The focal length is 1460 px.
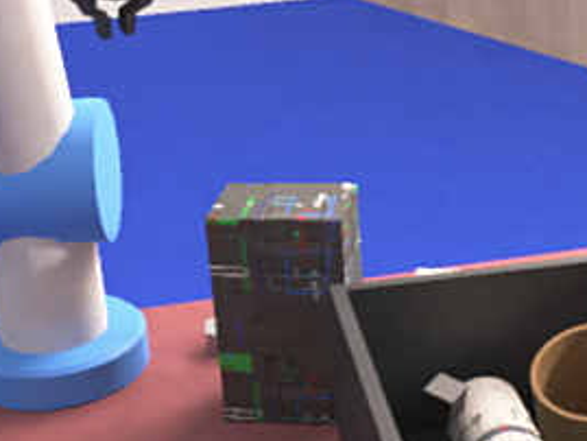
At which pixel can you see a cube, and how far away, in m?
(444, 400), 0.934 m

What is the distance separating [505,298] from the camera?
992 millimetres

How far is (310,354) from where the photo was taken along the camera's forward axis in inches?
40.39

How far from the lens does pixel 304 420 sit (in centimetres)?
104.8

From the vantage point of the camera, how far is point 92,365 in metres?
1.091

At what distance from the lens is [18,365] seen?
1094 mm

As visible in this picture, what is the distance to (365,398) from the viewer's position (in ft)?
2.783

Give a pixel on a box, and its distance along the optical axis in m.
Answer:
[280,295], 1.012 m

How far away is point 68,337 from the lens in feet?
3.630

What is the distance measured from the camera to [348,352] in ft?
2.992
